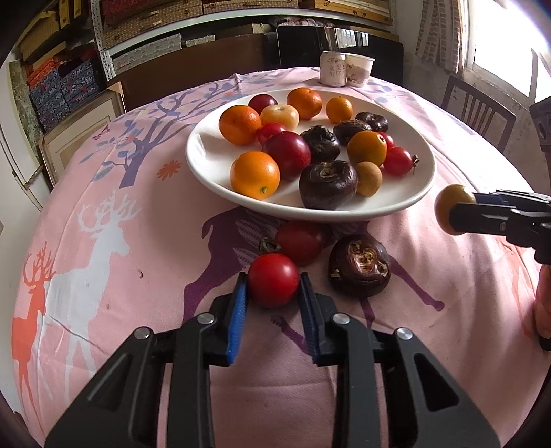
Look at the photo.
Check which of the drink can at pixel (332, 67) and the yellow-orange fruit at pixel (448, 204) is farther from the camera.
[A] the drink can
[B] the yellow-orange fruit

[A] the drink can

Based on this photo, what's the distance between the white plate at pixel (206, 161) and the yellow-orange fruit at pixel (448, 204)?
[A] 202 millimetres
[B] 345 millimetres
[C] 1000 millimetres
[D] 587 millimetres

[A] 202 millimetres

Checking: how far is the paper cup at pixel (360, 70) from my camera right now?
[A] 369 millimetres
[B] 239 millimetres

[A] 369 millimetres

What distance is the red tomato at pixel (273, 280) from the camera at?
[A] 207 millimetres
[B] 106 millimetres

[B] 106 millimetres

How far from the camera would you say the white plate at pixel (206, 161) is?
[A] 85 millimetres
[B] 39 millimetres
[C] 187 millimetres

[C] 187 millimetres

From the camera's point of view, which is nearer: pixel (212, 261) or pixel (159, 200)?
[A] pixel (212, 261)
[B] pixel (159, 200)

[A] pixel (212, 261)

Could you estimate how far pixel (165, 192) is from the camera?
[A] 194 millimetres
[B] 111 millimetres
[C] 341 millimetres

[A] 194 millimetres

